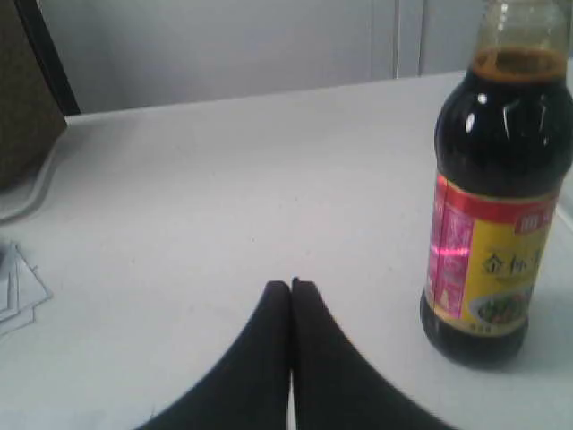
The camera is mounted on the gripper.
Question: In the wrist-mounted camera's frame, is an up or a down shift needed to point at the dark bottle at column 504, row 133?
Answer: up

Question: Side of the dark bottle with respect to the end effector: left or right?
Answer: right

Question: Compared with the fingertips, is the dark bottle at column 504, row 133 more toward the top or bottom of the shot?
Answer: top

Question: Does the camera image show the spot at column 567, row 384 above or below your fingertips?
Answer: below

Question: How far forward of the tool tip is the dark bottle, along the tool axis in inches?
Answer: 3.8

